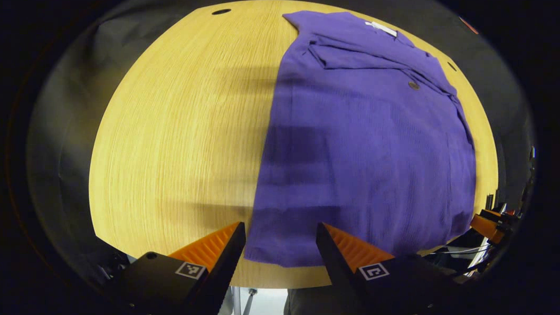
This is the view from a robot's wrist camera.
Give me the range from the camera to the spot at (x=208, y=132).
roughly 0.175 meters
Please estimate how far the spot at (x=236, y=66) lies from the spot at (x=346, y=250).
roughly 0.272 meters
Estimate, in the real 3D scene, the distance from the spot at (x=298, y=274) to the spot at (x=208, y=132).
roughly 0.204 meters
The spot at (x=236, y=66) closer than 0.09 meters to the lens?
no
How long would a straight line from the spot at (x=227, y=284) to the spot at (x=289, y=125) be?
roughly 0.172 meters
At what distance from the camera does the spot at (x=298, y=274) appear?
roughly 0.140 meters
